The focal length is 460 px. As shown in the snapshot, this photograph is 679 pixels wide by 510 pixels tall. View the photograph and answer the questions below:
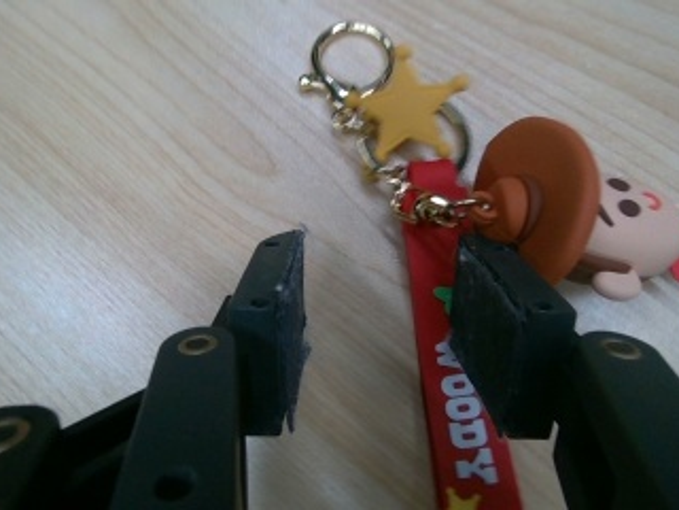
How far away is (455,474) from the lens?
10.0 cm

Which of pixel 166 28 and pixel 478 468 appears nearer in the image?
pixel 478 468

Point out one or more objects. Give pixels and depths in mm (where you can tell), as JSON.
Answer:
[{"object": "Woody keychain", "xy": [540, 200], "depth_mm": 83}, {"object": "yellow star", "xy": [406, 105], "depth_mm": 125}, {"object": "red strap", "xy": [429, 249], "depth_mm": 115}, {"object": "gold ring", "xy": [353, 49]}]

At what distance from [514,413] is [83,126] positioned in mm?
126

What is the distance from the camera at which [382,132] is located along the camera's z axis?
4.82 inches

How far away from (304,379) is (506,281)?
0.056m

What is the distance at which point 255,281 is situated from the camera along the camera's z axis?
0.252ft

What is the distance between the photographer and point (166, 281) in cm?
11.5

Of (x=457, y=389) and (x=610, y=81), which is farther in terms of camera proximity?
(x=610, y=81)

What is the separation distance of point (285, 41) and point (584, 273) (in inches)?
3.96

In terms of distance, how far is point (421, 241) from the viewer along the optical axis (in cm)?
11.6

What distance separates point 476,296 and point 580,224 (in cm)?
2.4

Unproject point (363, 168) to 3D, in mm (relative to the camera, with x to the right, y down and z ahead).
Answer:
(6, -23, 123)

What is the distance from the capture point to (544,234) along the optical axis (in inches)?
3.23

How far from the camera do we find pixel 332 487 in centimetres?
10.5

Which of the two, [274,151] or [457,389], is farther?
[274,151]

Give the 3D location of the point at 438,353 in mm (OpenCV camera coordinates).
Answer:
(23, 23, 107)

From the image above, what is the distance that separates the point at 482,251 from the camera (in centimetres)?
8.4
